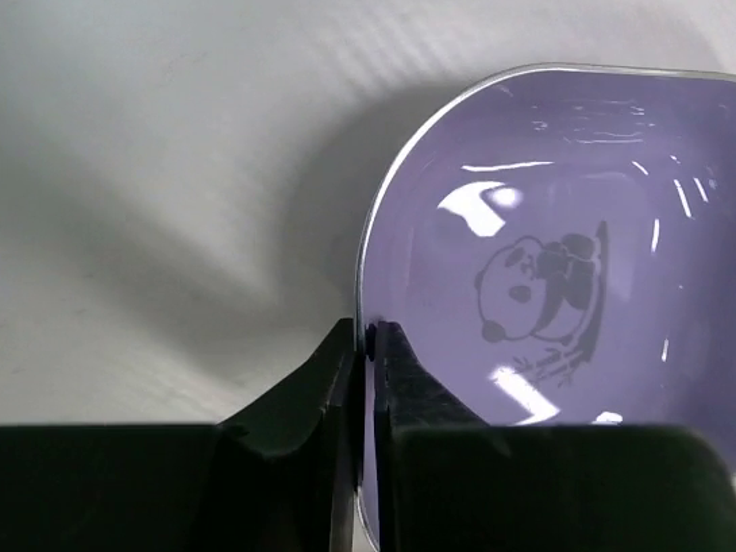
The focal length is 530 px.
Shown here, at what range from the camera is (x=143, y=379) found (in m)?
0.148

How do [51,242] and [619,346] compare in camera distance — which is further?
[619,346]

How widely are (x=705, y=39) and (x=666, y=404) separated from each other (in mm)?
127

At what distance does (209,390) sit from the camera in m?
0.153

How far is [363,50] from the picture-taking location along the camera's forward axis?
5.41 inches

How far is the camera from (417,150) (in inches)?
5.62

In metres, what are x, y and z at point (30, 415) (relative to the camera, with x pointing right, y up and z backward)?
(-0.090, -0.037, -0.143)

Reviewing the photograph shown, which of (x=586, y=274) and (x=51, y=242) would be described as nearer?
(x=51, y=242)

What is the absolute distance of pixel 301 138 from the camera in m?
0.140

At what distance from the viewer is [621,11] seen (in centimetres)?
15.1

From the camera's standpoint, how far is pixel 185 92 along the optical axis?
130 mm

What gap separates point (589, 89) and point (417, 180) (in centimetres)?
5.6

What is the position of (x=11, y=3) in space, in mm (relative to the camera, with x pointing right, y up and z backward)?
(-78, 60, -117)

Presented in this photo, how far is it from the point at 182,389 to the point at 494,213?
0.103 meters

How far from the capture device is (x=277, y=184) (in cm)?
14.2

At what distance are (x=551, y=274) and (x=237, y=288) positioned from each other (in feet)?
0.319

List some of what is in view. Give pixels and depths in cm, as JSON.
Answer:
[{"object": "purple plate", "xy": [589, 251], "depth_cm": 16.8}]
